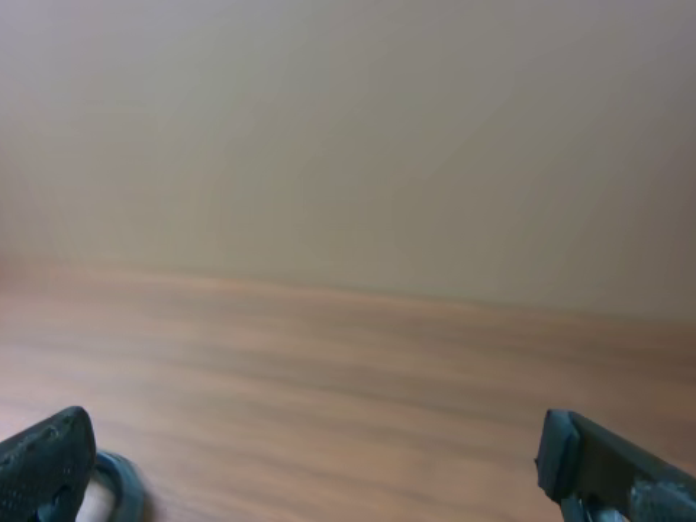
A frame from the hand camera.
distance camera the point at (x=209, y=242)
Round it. I'd say 28 inches.
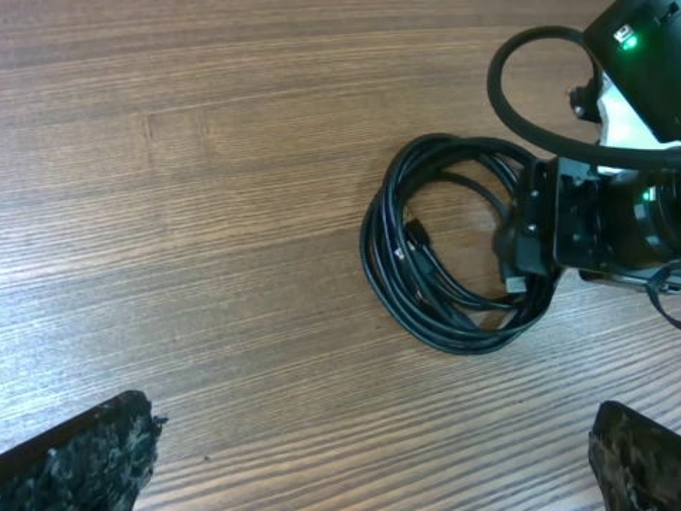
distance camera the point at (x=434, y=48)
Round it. I'd say 15 inches.
